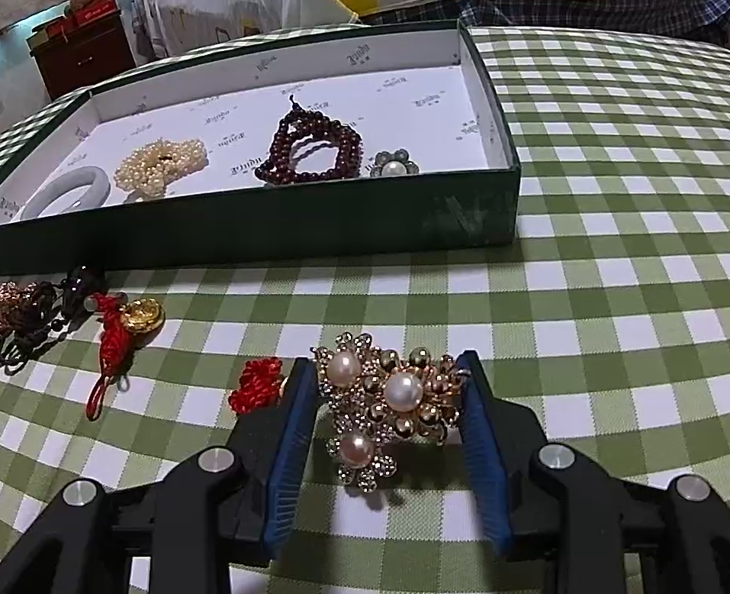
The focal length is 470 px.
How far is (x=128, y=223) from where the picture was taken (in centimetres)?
17.8

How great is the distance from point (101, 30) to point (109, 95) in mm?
1861

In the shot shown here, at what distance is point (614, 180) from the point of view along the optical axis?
7.67 inches

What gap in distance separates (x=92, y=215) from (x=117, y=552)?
154 millimetres

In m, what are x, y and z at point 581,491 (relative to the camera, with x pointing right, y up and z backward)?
(0.036, -0.033, -0.068)

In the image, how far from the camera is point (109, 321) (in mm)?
166

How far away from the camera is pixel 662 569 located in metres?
0.058

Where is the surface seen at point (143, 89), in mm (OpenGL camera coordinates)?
(-193, 173, -340)

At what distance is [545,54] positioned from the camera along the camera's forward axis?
0.316m

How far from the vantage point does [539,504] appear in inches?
2.80

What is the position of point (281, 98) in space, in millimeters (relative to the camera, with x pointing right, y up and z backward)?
(-61, 140, -310)

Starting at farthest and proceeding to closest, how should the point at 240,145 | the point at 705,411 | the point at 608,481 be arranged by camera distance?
the point at 240,145, the point at 705,411, the point at 608,481

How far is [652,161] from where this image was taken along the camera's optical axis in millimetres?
202

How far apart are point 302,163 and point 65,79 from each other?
6.988ft

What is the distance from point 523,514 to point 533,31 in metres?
0.398

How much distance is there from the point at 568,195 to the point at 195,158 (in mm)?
203

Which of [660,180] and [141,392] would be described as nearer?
[141,392]

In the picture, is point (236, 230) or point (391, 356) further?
point (236, 230)

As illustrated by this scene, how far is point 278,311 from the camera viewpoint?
6.73 inches

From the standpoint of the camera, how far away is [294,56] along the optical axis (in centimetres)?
31.8

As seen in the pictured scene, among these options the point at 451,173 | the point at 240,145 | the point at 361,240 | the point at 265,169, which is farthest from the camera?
the point at 240,145

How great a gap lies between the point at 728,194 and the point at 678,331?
105 mm

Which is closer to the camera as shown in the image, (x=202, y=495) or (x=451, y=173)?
(x=202, y=495)
